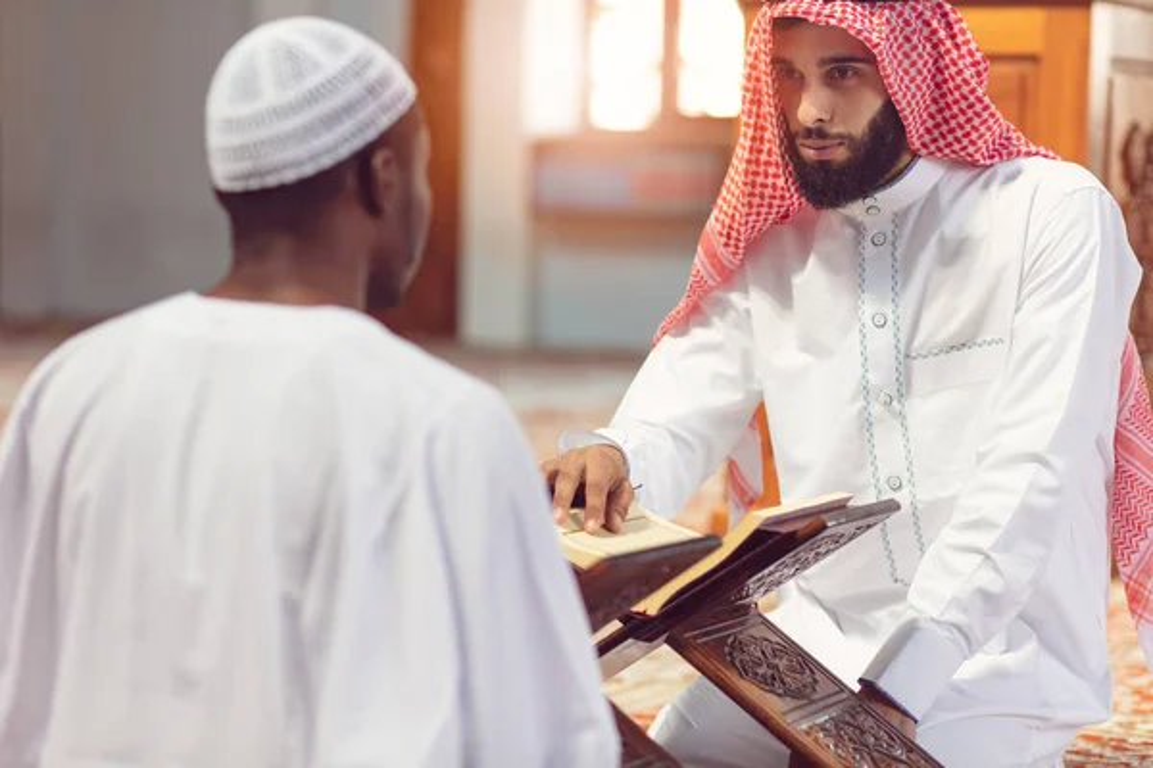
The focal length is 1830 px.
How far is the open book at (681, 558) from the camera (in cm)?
221.1
